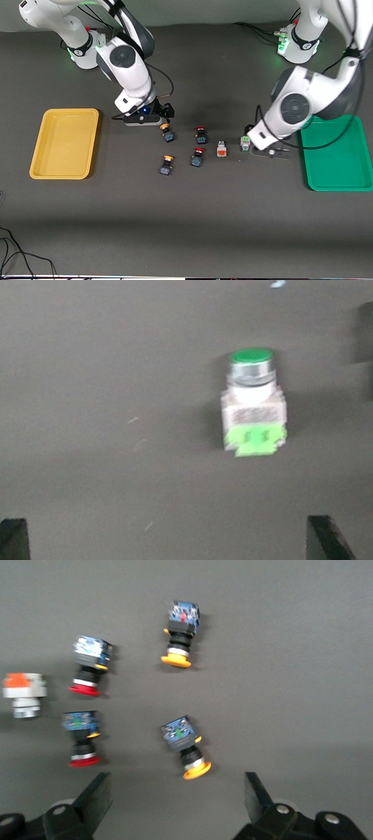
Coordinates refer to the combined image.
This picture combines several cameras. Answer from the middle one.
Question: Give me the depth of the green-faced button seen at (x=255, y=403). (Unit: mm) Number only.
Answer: 297

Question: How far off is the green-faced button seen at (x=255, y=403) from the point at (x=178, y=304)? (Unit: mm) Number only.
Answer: 78

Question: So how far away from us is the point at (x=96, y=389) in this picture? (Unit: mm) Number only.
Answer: 325

